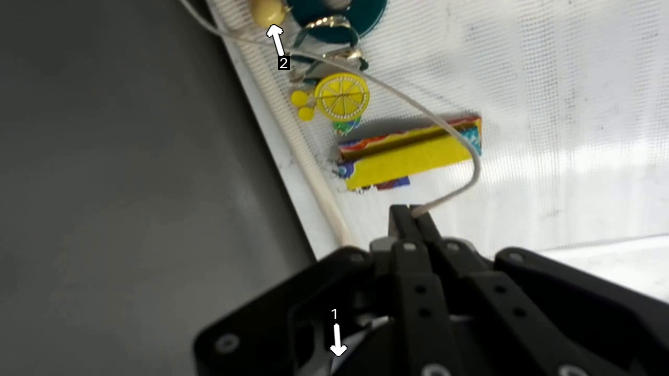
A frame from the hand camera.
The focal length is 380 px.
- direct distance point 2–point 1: 18.9 centimeters
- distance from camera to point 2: 22.8 centimeters
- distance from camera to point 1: 11.2 centimeters
